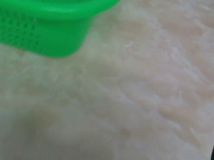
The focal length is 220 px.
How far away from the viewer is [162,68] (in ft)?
0.918

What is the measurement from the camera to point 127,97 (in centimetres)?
24.5

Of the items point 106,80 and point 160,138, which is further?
point 106,80

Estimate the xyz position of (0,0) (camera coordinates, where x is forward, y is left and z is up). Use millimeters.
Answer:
(161, 80, 60)

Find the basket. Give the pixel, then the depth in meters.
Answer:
(23, 30), 0.208 meters

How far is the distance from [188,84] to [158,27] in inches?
4.06

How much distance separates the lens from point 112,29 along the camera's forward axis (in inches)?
12.11

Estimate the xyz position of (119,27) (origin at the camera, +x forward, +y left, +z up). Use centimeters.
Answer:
(31.3, -1.7, 7.4)

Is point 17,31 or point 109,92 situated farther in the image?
point 109,92

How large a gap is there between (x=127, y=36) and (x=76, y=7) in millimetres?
147

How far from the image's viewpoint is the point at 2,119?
0.205 meters

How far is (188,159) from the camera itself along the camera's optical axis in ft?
0.704

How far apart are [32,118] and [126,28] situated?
0.590 feet

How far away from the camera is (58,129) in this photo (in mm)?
209

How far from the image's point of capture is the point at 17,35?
0.219m

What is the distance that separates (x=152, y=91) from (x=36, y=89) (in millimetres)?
127

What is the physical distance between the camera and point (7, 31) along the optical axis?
0.713 feet

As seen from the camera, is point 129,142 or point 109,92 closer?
point 129,142
